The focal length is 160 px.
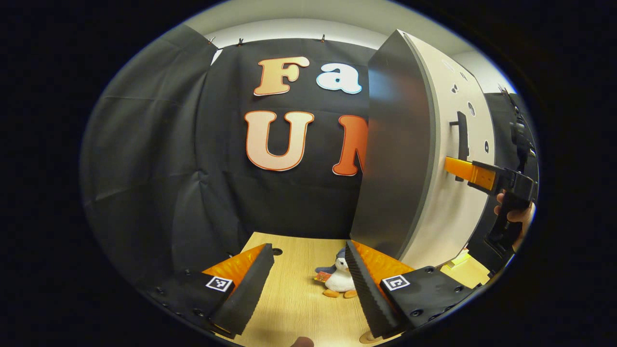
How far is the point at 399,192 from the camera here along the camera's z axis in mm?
301

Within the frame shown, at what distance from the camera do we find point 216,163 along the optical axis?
2.260 feet

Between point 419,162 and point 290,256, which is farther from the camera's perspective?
point 290,256

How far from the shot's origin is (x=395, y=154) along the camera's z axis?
32.9 centimetres

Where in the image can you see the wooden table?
[299, 308]

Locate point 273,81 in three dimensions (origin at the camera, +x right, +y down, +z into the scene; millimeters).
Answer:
(-173, -544, 633)

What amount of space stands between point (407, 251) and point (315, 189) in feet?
1.667

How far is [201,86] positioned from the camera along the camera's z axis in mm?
537

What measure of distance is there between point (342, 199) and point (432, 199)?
0.501 m

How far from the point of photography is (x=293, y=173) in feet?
2.287

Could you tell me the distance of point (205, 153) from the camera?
2.102 feet

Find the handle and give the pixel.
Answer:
(462, 140)

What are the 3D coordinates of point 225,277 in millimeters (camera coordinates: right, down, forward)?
(-58, 82, 75)

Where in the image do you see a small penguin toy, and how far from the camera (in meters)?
(338,277), 0.349 meters

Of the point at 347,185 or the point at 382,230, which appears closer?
the point at 382,230

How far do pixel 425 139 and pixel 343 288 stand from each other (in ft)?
1.610

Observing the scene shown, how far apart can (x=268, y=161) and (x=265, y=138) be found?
12.1 cm

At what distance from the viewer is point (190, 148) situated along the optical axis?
57.5 cm

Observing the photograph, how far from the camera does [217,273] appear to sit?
78 millimetres

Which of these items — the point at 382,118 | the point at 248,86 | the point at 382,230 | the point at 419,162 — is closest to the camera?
the point at 419,162
